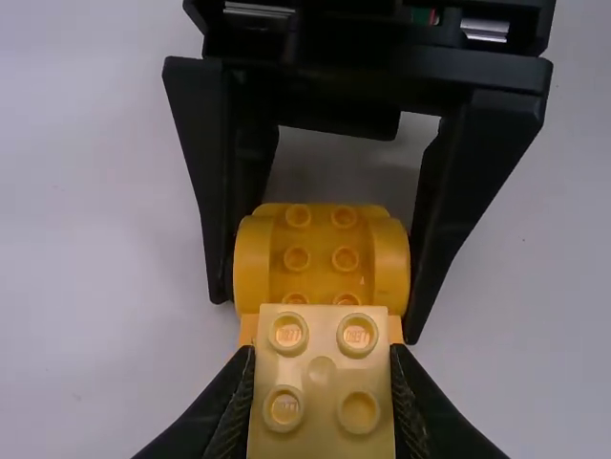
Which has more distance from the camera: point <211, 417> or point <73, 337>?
point <73, 337>

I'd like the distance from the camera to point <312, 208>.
13.0 centimetres

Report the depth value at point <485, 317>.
13.8 centimetres

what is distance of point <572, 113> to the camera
18.8 centimetres

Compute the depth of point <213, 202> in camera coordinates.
11.9 centimetres

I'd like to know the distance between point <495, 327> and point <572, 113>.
12.6 centimetres

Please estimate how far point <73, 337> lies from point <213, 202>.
7.4 centimetres

